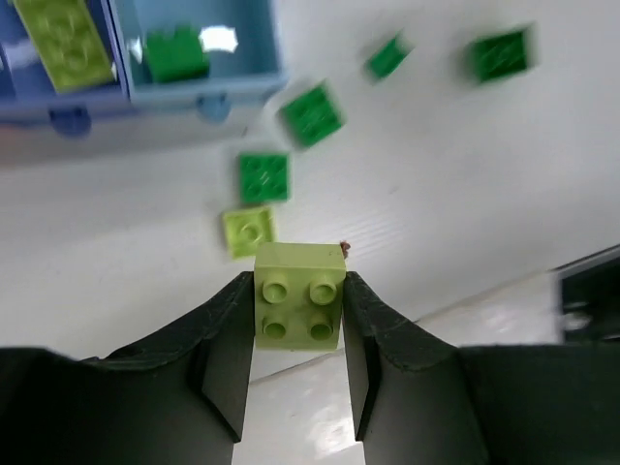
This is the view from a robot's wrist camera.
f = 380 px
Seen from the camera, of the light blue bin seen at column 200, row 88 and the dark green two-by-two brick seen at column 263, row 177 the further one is the dark green two-by-two brick.
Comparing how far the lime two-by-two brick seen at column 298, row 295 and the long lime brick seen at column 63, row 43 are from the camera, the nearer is the lime two-by-two brick.
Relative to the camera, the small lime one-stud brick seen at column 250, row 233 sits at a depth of 252 millimetres.
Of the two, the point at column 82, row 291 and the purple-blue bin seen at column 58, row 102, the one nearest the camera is the purple-blue bin seen at column 58, row 102.
